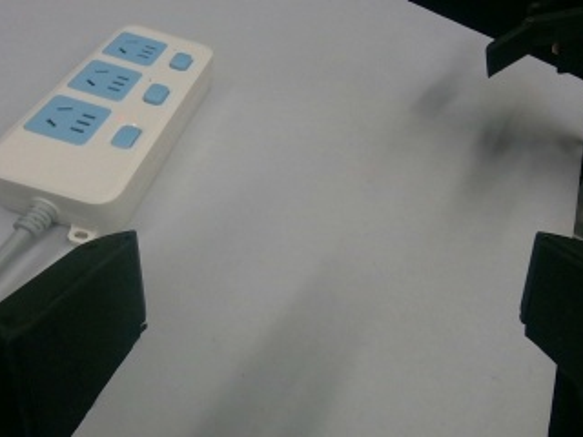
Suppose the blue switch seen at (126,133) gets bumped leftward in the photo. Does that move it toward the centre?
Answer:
no
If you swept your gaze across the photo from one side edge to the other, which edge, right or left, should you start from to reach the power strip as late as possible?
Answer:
right
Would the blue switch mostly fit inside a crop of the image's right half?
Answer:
no
